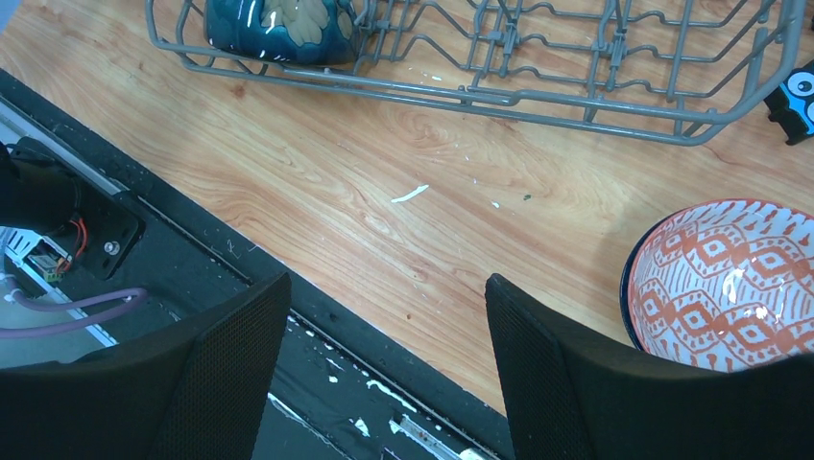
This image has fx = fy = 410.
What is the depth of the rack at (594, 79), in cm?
30.9
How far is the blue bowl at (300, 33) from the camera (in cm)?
30.2
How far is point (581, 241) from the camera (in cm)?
31.6
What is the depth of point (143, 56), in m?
0.445
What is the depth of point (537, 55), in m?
0.347
